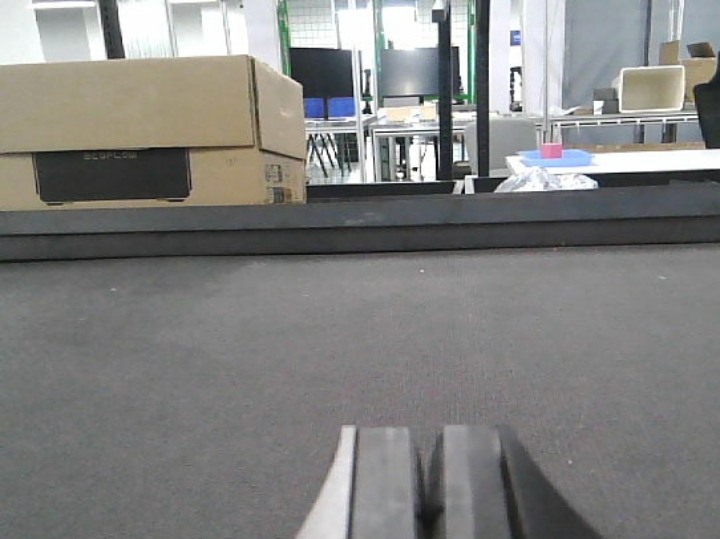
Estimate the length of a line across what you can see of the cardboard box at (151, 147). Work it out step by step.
Actual size ≈ 21.5 cm
Edges: (150, 59), (153, 205)
Size in the image = √((153 − 150)² + (205 − 59)²) = 146 px
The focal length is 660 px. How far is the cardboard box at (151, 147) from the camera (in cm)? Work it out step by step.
Depth = focal length × actual size / size in the image = 660 × 21.5 / 146 = 97.2 cm
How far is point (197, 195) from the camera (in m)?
1.026
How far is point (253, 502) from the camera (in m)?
0.407
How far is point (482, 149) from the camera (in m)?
2.123
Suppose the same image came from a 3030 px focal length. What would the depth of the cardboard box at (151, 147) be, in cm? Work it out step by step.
Depth = focal length × actual size / size in the image = 3030 × 21.5 / 146 = 446.2 cm
